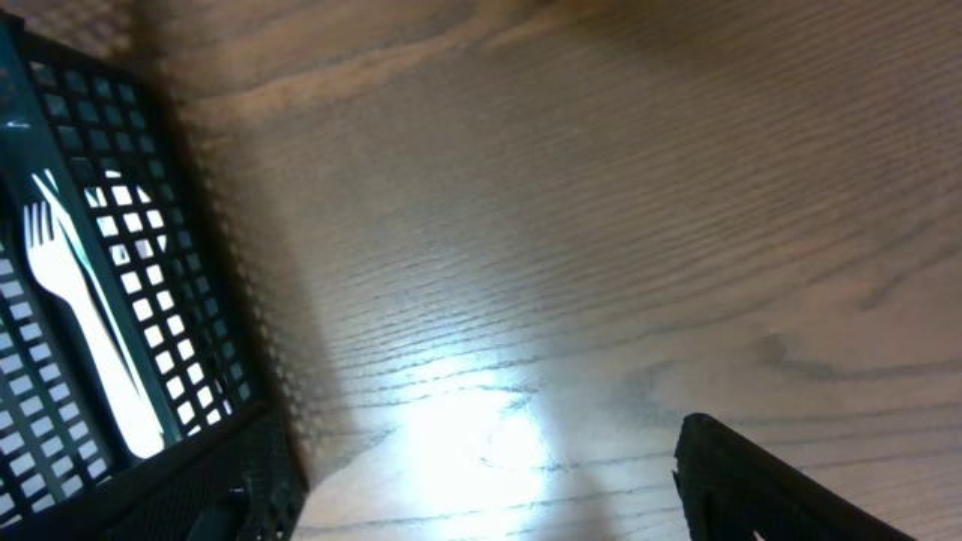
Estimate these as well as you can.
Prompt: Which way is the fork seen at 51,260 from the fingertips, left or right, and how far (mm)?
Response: left 235

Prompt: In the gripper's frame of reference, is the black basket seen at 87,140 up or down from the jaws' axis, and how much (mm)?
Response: up 37

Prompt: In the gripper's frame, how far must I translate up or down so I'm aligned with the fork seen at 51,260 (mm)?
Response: down 35

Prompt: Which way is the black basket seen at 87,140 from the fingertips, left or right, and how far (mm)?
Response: left 160

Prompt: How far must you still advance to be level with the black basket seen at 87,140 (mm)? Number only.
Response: 128

